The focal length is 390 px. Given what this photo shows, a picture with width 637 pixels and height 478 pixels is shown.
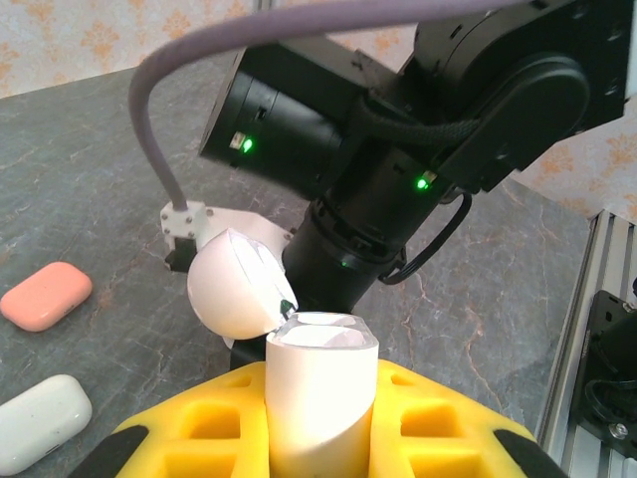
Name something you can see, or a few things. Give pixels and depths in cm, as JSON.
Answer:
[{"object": "white charging case", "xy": [320, 393], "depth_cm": 6.4}]

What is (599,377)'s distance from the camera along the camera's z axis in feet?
1.249

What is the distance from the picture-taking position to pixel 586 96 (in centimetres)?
13.8

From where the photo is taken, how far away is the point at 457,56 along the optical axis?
0.149 metres

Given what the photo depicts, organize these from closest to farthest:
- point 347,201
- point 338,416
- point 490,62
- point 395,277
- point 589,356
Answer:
1. point 338,416
2. point 490,62
3. point 347,201
4. point 395,277
5. point 589,356

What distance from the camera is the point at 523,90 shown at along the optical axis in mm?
135

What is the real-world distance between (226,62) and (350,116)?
621mm

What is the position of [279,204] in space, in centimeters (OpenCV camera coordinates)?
(-4.1, -4.2, 46.9)

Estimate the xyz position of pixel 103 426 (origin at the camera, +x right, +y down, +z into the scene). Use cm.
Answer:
(-14.7, 13.1, 27.1)

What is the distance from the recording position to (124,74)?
0.600 meters

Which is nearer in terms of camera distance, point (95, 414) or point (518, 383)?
point (95, 414)

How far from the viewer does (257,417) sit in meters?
0.065

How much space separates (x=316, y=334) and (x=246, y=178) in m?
0.434

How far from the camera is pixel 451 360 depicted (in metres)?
0.369

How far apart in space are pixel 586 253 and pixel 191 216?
56.0cm

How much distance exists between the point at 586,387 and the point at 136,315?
0.420 metres

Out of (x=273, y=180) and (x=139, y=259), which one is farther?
(x=139, y=259)

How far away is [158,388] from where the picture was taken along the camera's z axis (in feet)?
0.973
